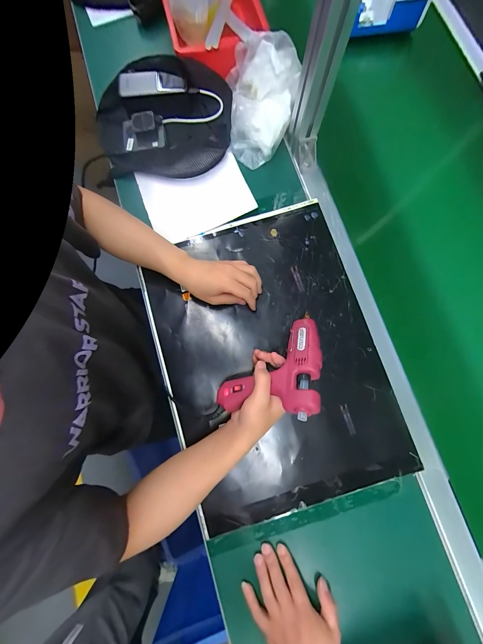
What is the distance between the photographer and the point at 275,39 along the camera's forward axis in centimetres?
43.0

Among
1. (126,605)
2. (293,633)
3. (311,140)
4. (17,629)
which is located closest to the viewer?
(293,633)

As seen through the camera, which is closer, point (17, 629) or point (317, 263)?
point (317, 263)

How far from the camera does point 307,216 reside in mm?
469

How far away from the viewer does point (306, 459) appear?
409 millimetres

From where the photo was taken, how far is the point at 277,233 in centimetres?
46.5

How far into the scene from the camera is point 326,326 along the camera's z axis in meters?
0.44

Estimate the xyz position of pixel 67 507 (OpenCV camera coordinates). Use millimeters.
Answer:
(-198, 210, 281)

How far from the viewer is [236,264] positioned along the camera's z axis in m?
0.41

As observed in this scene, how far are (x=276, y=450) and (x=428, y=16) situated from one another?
0.88m

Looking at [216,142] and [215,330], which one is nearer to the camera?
[215,330]

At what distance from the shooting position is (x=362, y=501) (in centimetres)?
39.6

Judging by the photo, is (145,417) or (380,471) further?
(145,417)

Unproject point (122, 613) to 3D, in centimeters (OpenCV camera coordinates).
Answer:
(-24.6, 60.0, 51.0)

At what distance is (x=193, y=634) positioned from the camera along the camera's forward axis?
0.52 metres

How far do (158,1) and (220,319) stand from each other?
2.211 feet

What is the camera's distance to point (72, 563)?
0.28 meters

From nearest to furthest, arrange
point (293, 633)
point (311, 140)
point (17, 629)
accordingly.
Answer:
point (293, 633) < point (311, 140) < point (17, 629)

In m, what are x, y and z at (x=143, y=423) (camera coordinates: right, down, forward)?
(-0.209, 0.214, 0.525)

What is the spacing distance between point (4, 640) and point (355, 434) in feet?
5.25

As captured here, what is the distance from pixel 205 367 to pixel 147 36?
2.519 ft

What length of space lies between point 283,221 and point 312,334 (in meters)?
0.23

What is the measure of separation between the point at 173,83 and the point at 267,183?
26.6cm
